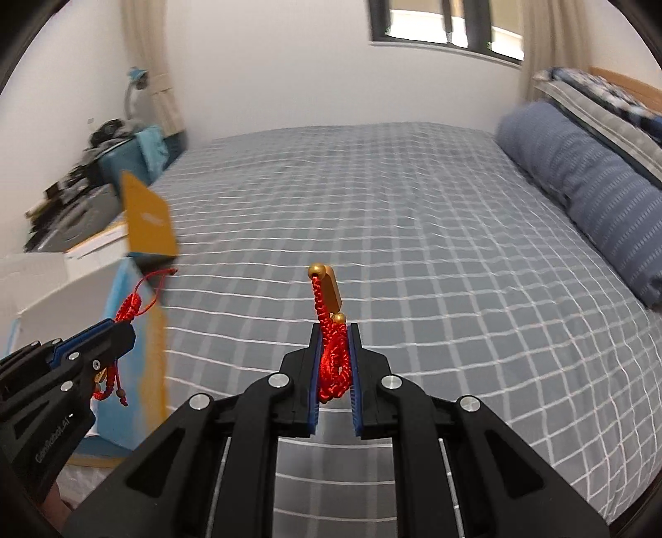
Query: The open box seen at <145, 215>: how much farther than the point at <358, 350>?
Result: The distance from the camera to the open box seen at <145, 215> exceeds that to the point at <358, 350> by 22.2 cm.
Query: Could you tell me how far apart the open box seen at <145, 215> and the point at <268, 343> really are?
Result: The point at <268, 343> lies at a distance from the open box seen at <145, 215> of about 28.4 cm.
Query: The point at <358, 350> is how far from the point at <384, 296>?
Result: The 3D distance between the point at <384, 296> and the point at <358, 350> comes to 24.9 cm.
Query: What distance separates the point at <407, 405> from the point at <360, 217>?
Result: In the real scene, the point at <407, 405> and the point at <360, 217> are separated by 46.9 cm, point to point.
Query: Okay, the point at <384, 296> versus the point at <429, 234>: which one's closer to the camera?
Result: In this photo, of the point at <384, 296> and the point at <429, 234>, the one closer to the camera is the point at <384, 296>.
